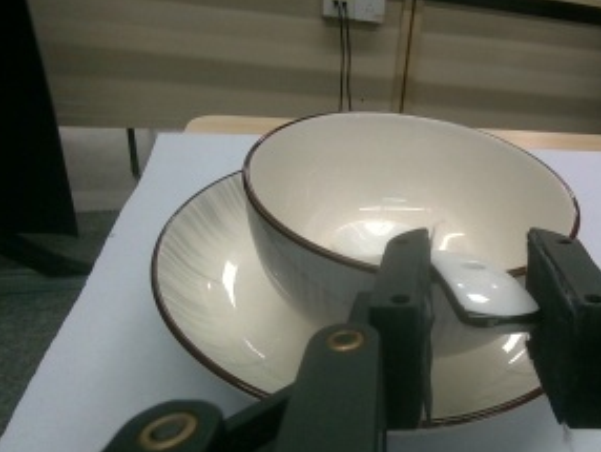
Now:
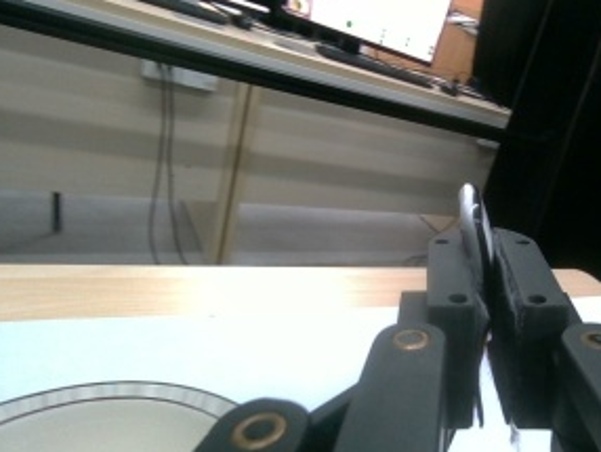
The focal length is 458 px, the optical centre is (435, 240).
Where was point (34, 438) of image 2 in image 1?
[355, 131]
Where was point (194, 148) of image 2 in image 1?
[367, 82]
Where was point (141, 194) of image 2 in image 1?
hidden
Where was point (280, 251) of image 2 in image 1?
hidden
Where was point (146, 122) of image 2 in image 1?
[328, 61]
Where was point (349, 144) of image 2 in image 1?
[508, 65]
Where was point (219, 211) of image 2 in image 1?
hidden
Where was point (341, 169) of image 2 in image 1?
[500, 93]
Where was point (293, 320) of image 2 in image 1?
hidden
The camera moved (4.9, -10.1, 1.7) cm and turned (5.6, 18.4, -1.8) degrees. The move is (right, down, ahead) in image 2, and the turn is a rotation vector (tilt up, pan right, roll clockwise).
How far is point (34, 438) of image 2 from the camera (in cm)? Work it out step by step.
Same point in image 1: (355, 131)
Lens distortion: small
With the camera's turn undone = (355, 131) rotated by (-5.6, -18.4, 1.8) degrees = (195, 163)
Shift in y = 163 - 438 = -275 px
Pixels from centre = 163 - 240 = -77 px
Depth = (focal length * move down - pixels from centre * move ahead) / shift = (458 * (-10.1) - (-77) * 1.7) / (-275) = (-4625.8 - (-130.9)) / (-275) = -4494.9 / (-275) = 16.3 cm
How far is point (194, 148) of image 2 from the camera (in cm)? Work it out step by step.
Same point in image 1: (367, 82)
Lens distortion: small
With the camera's turn undone = (367, 82) rotated by (-5.6, -18.4, 1.8) degrees = (213, 113)
Shift in y = 113 - 148 = -35 px
Pixels from centre = 113 - 240 = -127 px
Depth = (focal length * move down - pixels from centre * move ahead) / shift = (458 * (-10.1) - (-127) * 1.7) / (-35) = (-4625.8 - (-215.9)) / (-35) = -4409.9 / (-35) = 126.0 cm
